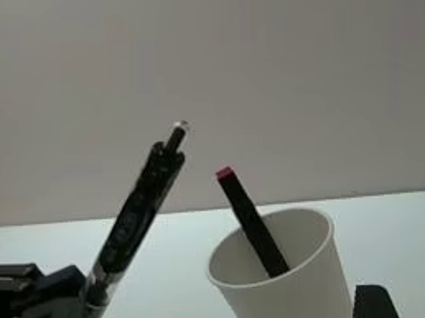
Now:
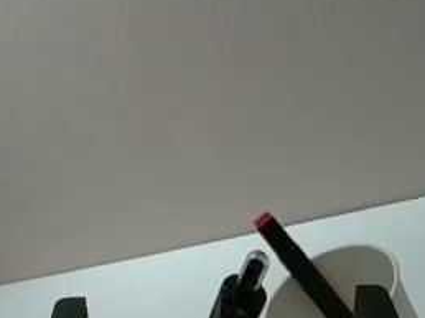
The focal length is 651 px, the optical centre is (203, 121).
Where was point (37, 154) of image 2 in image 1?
[36, 103]
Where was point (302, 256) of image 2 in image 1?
[253, 210]
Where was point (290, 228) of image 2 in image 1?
[258, 207]
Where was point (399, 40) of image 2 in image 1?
[381, 42]
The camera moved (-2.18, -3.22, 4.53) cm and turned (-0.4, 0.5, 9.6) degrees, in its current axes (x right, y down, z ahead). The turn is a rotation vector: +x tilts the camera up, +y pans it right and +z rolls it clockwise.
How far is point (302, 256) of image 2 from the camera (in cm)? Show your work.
In image 1: (253, 210)
Lens distortion: small
With the camera's turn undone = (253, 210) rotated by (0.4, -0.5, -9.6) degrees = (261, 196)
Disparity in y = 196 - 256 = -60 px
Pixels from centre = 196 - 121 = 75 px
Depth = (focal length * move down - pixels from centre * move ahead) / disparity = (651 * (-3.22) - 75 * 4.53) / (-60) = (-2096.22 - 339.75) / (-60) = -2435.97 / (-60) = 40.6 cm
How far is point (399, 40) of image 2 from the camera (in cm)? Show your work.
In image 1: (381, 42)
Lens distortion: small
With the camera's turn undone = (381, 42) rotated by (0.4, -0.5, -9.6) degrees = (359, 10)
Disparity in x = 359 - 399 = -40 px
Pixels from centre = 359 - 203 = 156 px
Depth = (focal length * move right - pixels from centre * move ahead) / disparity = (651 * (-2.18) - 156 * 4.53) / (-40) = (-1419.18 - 706.68) / (-40) = -2125.86 / (-40) = 53.1 cm
